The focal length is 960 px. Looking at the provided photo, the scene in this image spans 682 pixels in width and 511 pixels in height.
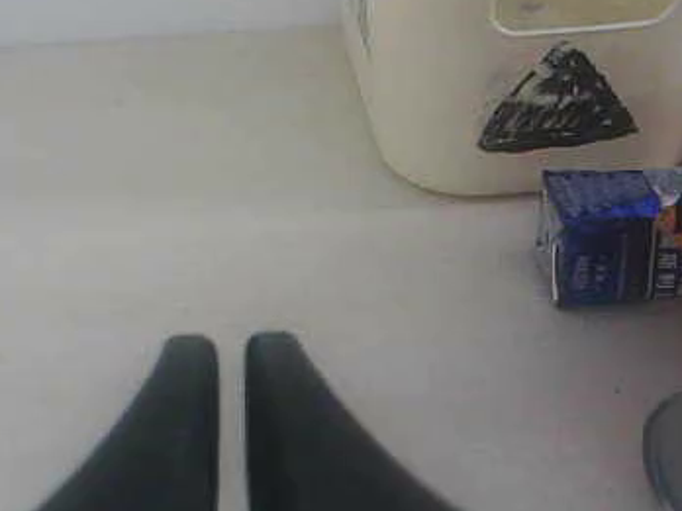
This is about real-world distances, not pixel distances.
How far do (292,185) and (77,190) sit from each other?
11.6cm

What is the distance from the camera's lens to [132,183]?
0.510 metres

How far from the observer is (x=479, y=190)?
18.93 inches

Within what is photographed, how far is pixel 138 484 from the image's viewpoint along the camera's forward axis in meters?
0.080

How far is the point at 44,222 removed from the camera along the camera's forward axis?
1.580ft

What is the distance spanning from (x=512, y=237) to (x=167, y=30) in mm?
325

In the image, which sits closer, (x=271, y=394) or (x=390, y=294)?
(x=271, y=394)

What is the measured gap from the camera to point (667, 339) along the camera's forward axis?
1.341 ft

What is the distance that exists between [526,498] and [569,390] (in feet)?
0.184

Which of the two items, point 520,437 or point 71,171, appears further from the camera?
point 71,171

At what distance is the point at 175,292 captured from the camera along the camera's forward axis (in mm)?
435

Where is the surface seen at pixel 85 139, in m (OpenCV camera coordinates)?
(-0.150, -0.067, 0.550)

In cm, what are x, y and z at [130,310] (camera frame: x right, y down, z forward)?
(-9.4, 2.5, 42.5)

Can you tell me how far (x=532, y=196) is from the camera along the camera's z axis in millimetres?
492

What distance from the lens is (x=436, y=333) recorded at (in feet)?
1.352

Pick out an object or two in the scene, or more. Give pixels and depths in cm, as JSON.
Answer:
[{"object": "blue-white milk carton", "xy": [602, 237], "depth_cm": 39.8}]

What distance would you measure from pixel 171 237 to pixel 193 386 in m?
0.376

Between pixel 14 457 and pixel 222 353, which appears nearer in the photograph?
pixel 222 353
